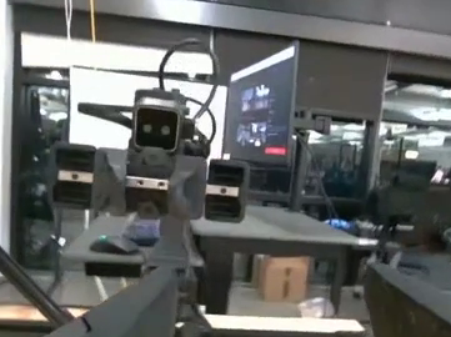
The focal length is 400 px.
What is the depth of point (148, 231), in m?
1.135
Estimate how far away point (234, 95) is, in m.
1.442
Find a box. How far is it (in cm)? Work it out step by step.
Position in the image: (277, 272)
Opposite edges: (253, 277), (307, 280)
Apparent size = sqrt((307 - 253)^2 + (280 - 277)^2) = 54 px
Physical size: about 45.0 cm
Depth = focal length * physical size / apparent size = 400 * 45.0 / 54 = 333.3 cm
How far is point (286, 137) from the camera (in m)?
1.069
